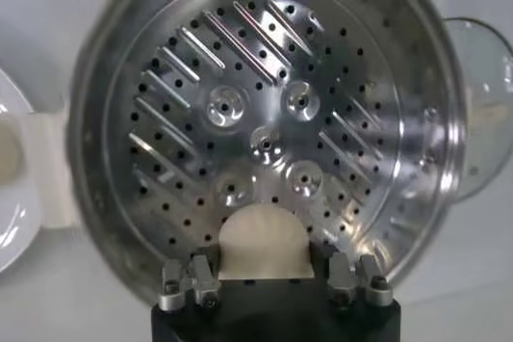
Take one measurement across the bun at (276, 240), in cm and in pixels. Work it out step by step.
Real size ≈ 6.5 cm
Edge pixels: (220, 242), (309, 240)
Apparent size = √((309 - 220)² + (242 - 240)²) = 89 px
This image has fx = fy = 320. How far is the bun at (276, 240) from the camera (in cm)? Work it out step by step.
Distance = focal length × real size / apparent size = 320 × 6.5 / 89 = 23.4 cm
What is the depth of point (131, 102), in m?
0.27
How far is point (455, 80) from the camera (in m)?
0.25
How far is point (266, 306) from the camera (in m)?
0.14
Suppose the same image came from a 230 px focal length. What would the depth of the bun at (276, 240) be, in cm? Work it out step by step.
Distance = focal length × real size / apparent size = 230 × 6.5 / 89 = 16.8 cm
